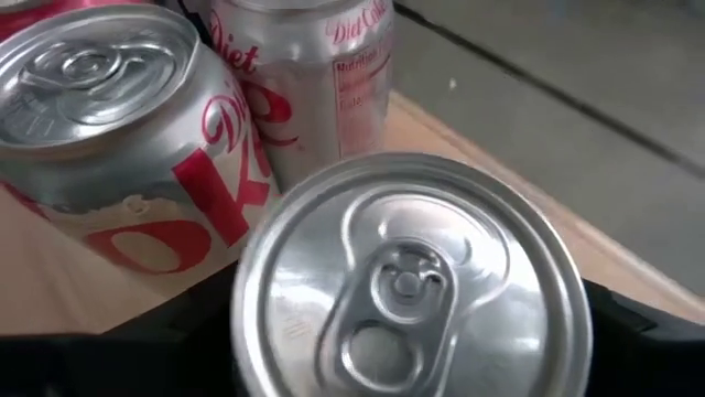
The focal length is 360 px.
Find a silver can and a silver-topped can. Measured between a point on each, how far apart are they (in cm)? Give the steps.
Silver can: at (410, 296), depth: about 6.1 cm
Silver-topped can: at (133, 160), depth: about 8.0 cm
Difference across the image: about 6.4 cm
Depth difference = 8.0 - 6.1 = 1.9 cm
Total distance = sqrt(difference across the image^2 + depth difference^2) = sqrt(6.4^2 + 1.9^2) = 6.7 cm
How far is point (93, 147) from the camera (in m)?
0.075
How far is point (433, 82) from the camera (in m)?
1.584
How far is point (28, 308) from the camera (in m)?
0.222
